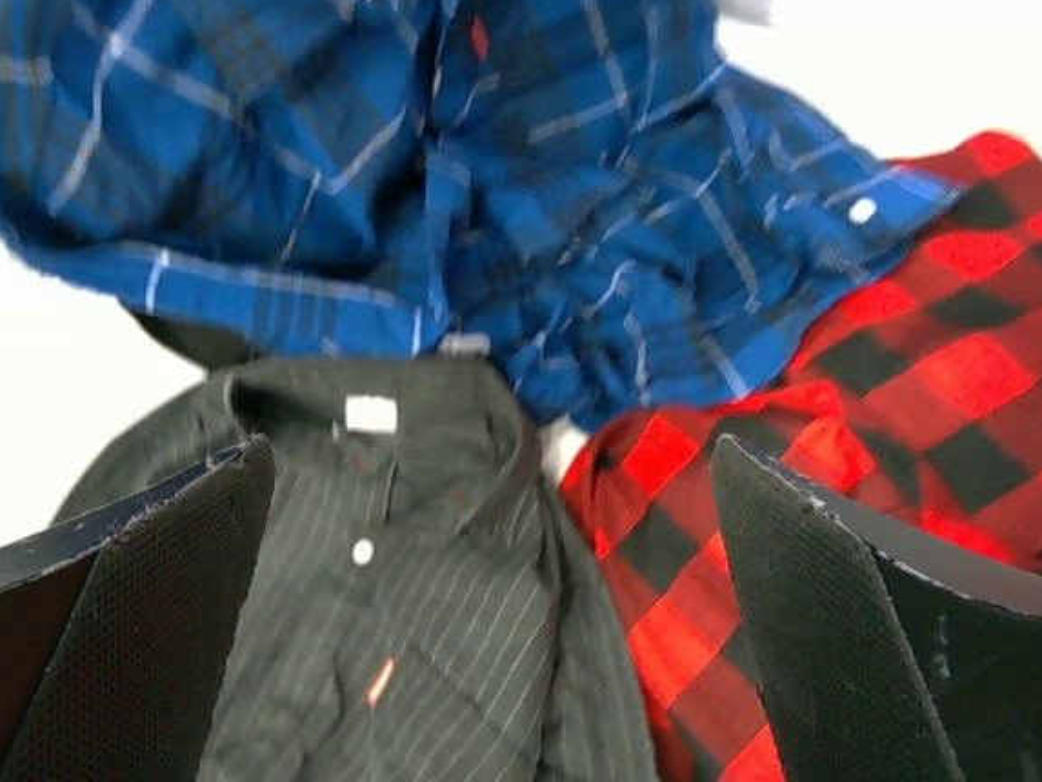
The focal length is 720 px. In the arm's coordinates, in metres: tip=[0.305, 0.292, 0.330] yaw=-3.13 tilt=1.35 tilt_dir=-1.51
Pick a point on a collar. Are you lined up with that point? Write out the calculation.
Collar: pixel (508, 477)
Going straight down, the gripper lands at: (599, 617)
Gap right in the picture ≈ -0.044 m
Gap up in the picture ≈ 0.073 m
Picture right, in the arm's axes = (cos(yaw), sin(yaw)) = (cos(-3.13), sin(-3.13)) = (-1.000, -0.012)
Picture up, in the arm's axes = (-sin(yaw), cos(yaw)) = (0.012, -1.000)
Move = gap right × picture right + gap up × picture up = -0.044 × (-1.000, -0.012) + 0.073 × (0.012, -1.000) = (0.045, -0.072) m
New position = tip + move = (0.305, 0.292) + (0.045, -0.072) = (0.350, 0.220) m
Length of the move = √(0.045² + (-0.072)²) = 0.085 m
Lined up (within 0.02 m)? 0.085 ≥ 0.02, so no
